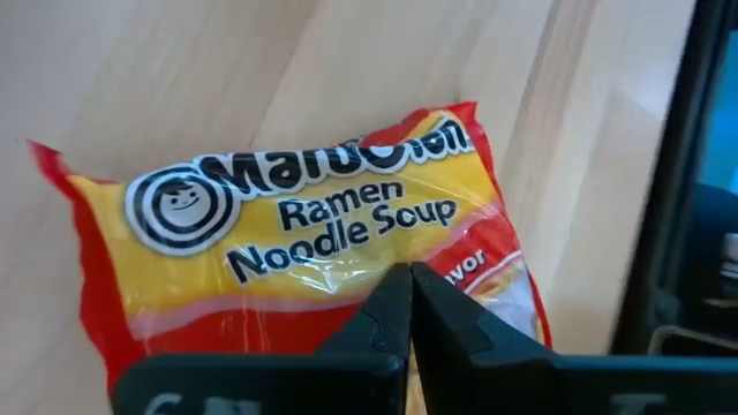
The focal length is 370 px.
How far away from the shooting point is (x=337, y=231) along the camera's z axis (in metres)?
0.112

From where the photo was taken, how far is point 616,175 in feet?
0.592

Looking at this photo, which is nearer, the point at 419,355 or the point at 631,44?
the point at 419,355

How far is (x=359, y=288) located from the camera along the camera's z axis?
0.365 feet

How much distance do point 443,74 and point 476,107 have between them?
0.019m

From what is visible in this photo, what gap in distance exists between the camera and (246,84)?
0.122 m

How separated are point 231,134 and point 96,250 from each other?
0.050 m

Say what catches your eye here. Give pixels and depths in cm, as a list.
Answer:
- lettering (326, 244): 11.1 cm

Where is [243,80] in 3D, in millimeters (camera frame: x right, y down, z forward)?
(-42, -43, 122)

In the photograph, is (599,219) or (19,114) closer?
(19,114)

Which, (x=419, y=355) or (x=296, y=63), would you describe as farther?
(x=296, y=63)

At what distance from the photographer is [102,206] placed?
9.9cm

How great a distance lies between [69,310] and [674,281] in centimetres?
25.7

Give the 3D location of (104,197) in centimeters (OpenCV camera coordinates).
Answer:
(-7.2, -0.4, 9.9)

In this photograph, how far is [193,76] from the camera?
11.7cm

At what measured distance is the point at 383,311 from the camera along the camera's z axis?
73 millimetres

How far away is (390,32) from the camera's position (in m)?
0.139

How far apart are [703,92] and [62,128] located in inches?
11.49
